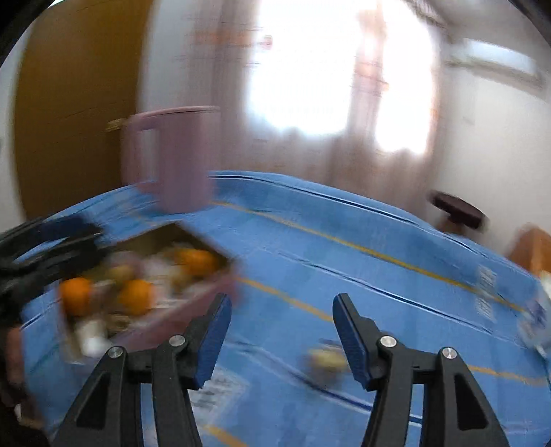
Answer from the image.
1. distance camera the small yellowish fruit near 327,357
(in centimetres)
14.6 cm
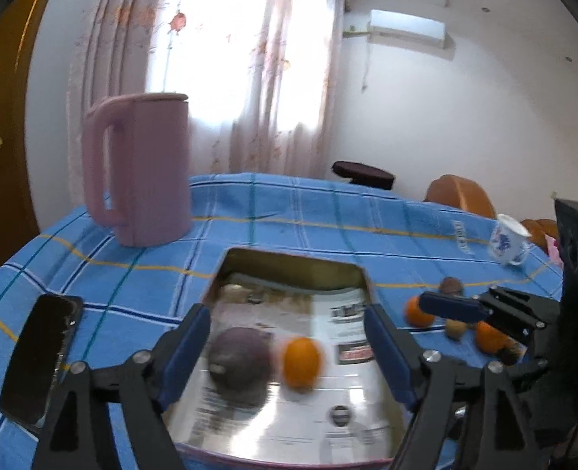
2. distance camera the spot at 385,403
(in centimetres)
14.8 cm
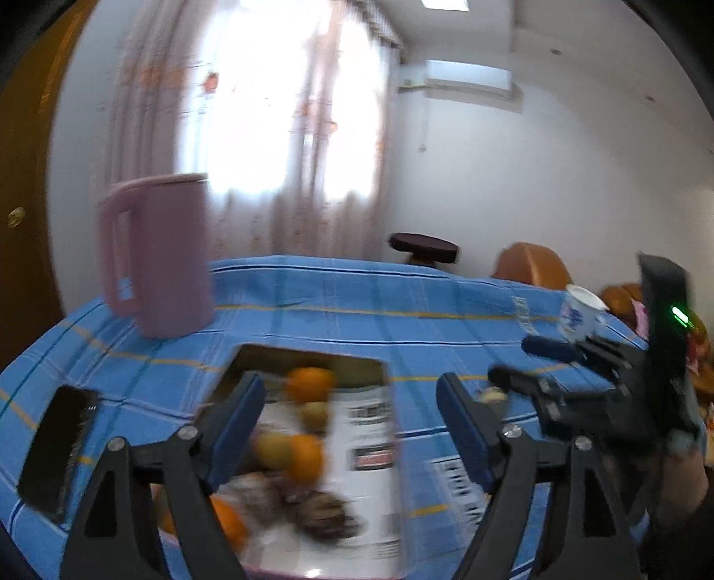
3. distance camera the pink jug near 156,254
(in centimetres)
26.9 cm
